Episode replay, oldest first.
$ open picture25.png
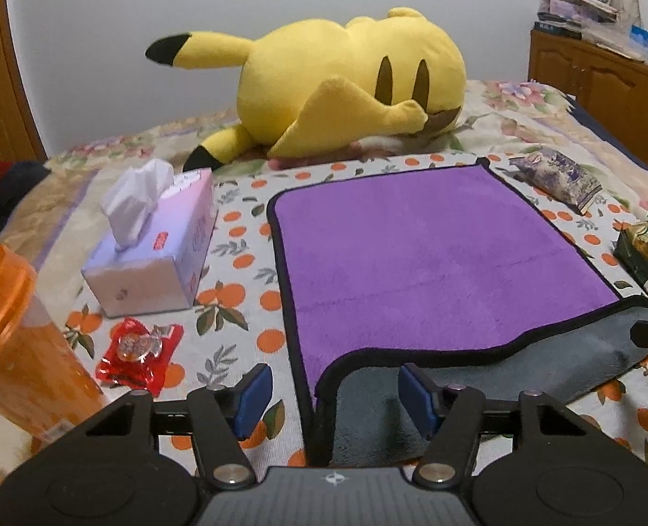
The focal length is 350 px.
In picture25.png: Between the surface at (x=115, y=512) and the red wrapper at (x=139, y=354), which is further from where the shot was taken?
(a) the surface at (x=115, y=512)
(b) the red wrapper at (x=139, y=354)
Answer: (b) the red wrapper at (x=139, y=354)
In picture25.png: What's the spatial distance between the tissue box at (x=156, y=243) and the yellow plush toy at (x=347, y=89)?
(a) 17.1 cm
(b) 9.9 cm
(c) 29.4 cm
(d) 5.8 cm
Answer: (c) 29.4 cm
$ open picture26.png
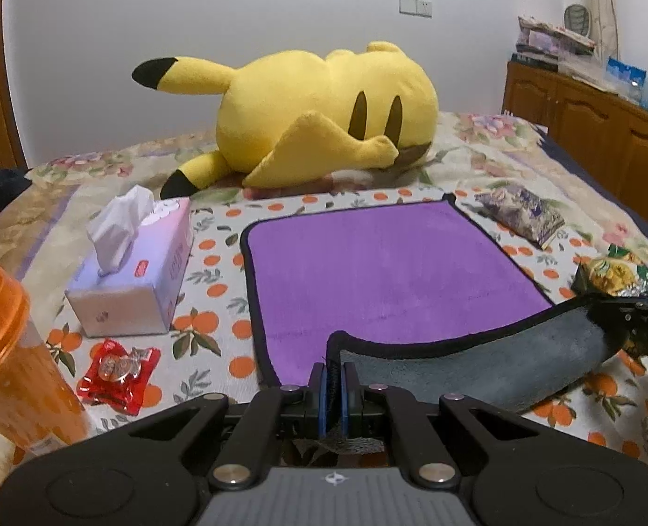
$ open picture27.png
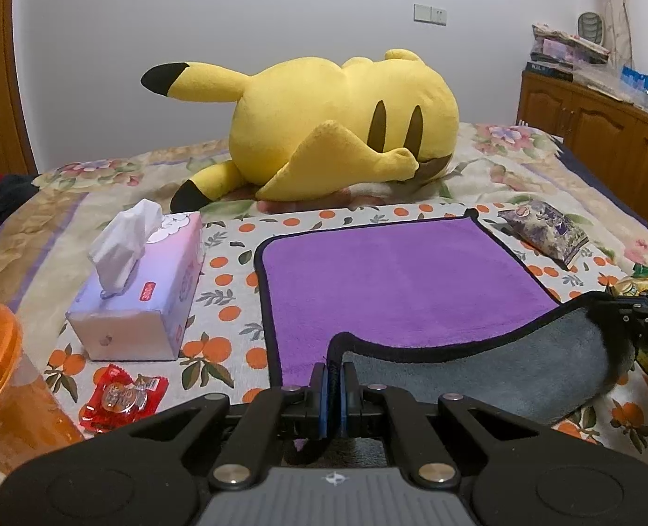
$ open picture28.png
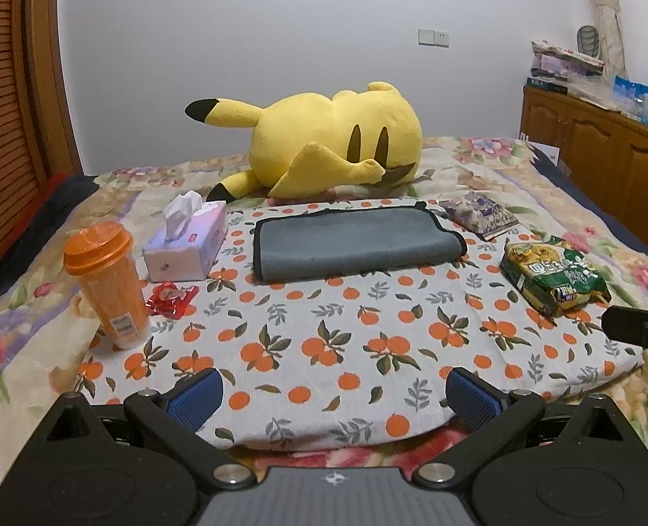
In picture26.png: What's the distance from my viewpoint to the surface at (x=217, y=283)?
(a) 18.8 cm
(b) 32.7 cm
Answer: (b) 32.7 cm
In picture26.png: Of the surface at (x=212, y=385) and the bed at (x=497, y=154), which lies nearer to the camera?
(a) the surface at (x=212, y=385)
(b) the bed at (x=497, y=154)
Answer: (a) the surface at (x=212, y=385)
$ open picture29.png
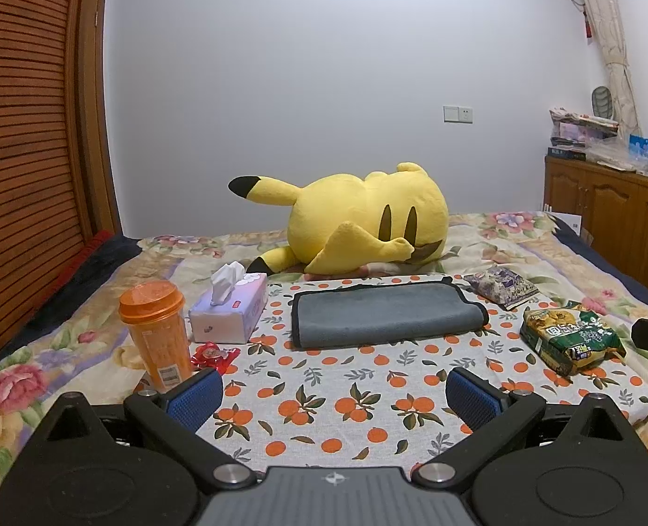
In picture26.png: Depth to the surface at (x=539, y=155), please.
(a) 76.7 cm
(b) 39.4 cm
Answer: (a) 76.7 cm
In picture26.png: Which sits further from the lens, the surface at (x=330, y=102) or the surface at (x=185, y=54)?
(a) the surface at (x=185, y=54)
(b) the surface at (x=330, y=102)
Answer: (a) the surface at (x=185, y=54)
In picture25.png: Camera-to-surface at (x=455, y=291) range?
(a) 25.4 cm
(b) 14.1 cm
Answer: (a) 25.4 cm
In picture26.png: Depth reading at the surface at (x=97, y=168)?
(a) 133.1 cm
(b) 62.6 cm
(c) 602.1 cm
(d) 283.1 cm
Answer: (b) 62.6 cm
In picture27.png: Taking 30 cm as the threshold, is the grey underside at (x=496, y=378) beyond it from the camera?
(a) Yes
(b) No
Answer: (b) No
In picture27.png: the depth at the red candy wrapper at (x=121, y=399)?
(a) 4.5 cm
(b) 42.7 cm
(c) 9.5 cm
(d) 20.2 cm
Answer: (d) 20.2 cm
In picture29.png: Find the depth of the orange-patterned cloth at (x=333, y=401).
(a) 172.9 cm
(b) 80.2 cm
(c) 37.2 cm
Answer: (c) 37.2 cm
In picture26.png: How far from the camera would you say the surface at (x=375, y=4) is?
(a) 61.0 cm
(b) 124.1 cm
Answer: (b) 124.1 cm
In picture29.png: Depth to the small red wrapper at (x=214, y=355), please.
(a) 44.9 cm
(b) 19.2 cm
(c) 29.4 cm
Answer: (a) 44.9 cm
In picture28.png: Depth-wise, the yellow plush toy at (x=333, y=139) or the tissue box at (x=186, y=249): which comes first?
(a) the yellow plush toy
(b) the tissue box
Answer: (b) the tissue box
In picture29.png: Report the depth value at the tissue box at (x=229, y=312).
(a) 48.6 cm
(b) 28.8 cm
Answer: (a) 48.6 cm
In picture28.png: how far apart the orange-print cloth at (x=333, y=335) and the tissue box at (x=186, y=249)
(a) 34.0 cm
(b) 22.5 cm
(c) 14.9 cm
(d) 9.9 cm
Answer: (b) 22.5 cm
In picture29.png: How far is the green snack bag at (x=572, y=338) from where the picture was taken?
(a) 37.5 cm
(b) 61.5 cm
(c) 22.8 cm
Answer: (a) 37.5 cm
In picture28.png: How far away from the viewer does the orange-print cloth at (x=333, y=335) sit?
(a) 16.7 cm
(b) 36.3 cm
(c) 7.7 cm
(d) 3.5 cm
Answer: (b) 36.3 cm
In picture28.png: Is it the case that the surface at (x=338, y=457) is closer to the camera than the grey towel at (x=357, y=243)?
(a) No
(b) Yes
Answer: (b) Yes
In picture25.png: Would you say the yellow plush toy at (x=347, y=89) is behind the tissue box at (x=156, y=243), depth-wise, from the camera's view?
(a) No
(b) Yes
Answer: (b) Yes
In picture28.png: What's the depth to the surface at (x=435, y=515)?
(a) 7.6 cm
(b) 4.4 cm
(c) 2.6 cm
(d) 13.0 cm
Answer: (b) 4.4 cm
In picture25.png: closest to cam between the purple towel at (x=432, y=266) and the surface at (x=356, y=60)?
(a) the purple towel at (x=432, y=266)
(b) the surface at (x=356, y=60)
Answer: (a) the purple towel at (x=432, y=266)
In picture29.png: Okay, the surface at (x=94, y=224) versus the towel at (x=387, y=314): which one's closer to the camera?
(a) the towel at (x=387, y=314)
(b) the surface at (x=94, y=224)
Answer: (a) the towel at (x=387, y=314)
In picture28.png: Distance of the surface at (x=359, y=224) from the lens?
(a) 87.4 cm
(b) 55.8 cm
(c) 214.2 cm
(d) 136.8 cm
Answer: (b) 55.8 cm
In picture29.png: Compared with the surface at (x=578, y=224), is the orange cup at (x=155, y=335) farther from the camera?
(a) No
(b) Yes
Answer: (a) No
